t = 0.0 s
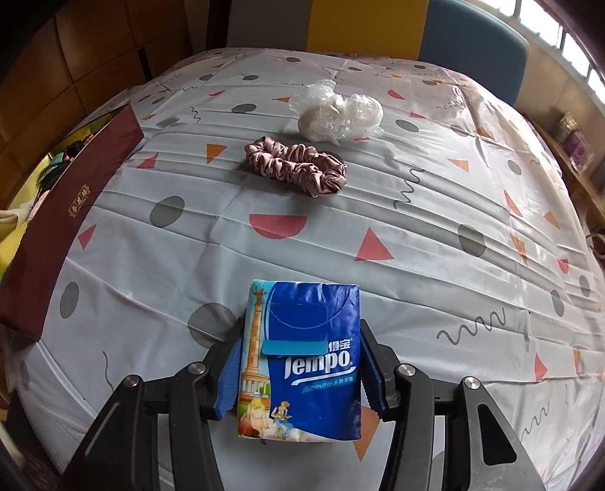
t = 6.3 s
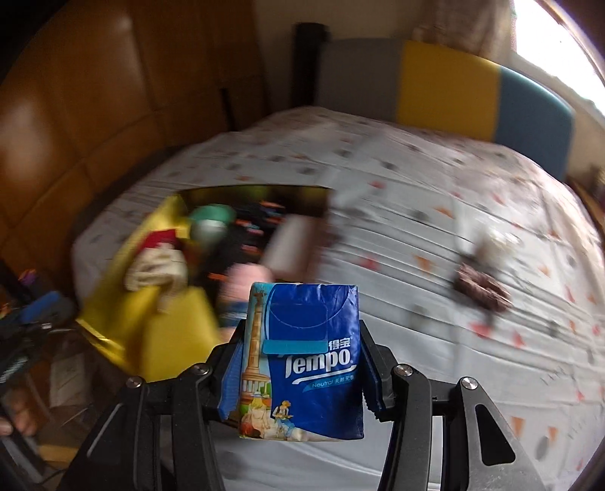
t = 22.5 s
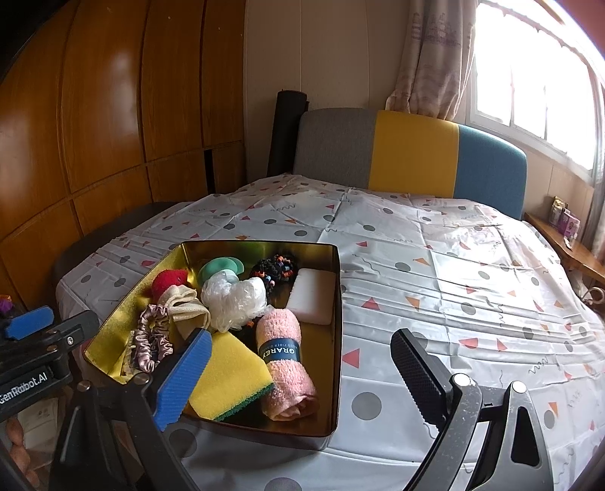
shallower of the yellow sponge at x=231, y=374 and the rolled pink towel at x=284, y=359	The yellow sponge
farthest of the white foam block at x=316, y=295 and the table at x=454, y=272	The table
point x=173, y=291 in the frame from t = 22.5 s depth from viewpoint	10in
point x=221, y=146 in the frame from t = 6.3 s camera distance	23in
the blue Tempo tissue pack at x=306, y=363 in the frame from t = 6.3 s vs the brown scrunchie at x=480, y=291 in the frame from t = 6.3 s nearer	The blue Tempo tissue pack
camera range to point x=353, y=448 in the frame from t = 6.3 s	6in
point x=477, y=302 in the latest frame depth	12in
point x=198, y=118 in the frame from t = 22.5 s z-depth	38in
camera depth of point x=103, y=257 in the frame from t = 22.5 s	17in
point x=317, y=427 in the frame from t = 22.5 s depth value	7in
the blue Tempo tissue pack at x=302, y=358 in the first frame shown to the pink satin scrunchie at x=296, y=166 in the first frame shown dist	5in
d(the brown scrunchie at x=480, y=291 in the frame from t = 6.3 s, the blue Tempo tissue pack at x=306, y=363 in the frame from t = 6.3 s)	9in
